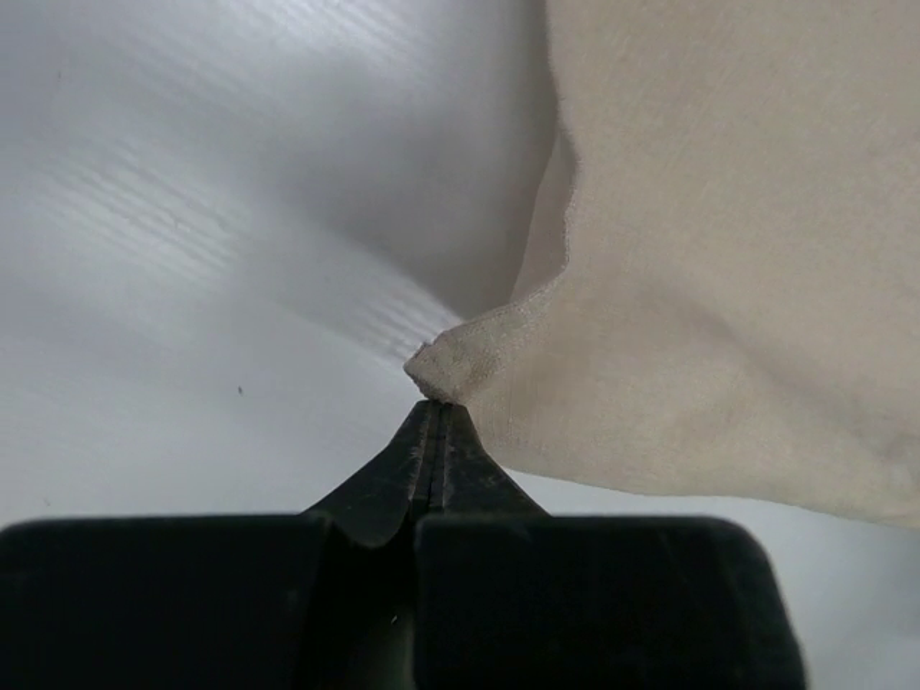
### Which way should I jog the tool to line it up with the cloth near (707,337), left or right?
Right, as far as I can tell.

### How far is it, along the gripper's heading, from the fingertips to the cloth near (707,337)?
About 6.4 cm, forward only.

